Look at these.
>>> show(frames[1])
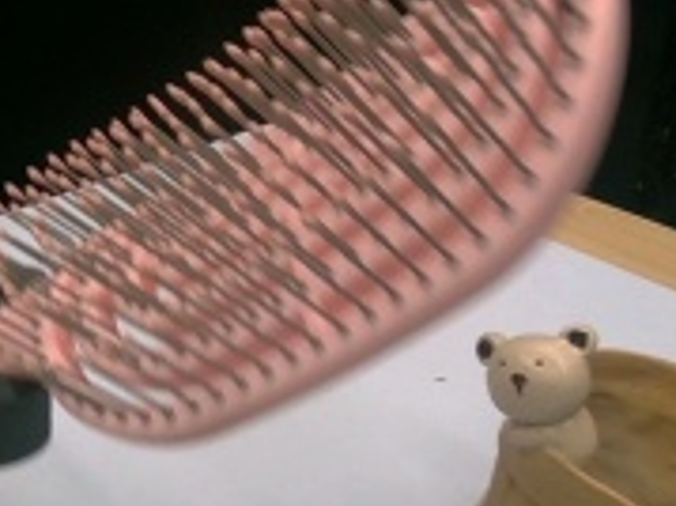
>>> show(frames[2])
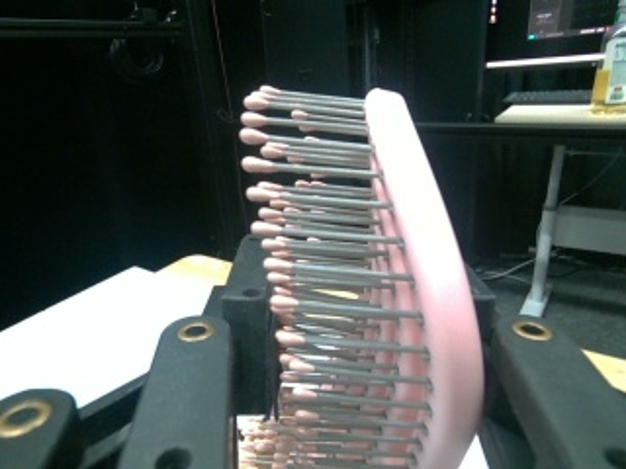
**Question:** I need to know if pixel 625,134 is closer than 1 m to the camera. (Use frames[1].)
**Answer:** No.

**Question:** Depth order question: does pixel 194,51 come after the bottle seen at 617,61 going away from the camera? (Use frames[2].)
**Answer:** Yes.

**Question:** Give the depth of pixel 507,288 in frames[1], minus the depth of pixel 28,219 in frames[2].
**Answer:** -0.615 m.

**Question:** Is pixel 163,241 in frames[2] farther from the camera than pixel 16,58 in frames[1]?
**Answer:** Yes.

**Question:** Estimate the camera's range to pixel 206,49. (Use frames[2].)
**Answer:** 1.272 m.

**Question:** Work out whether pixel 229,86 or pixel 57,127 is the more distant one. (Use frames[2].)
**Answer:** Pixel 229,86.

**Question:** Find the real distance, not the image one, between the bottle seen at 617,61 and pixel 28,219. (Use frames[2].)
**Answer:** 1.436 m.

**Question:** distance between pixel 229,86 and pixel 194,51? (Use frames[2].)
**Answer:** 0.148 m.

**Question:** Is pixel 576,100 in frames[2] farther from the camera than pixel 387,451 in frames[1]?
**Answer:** Yes.

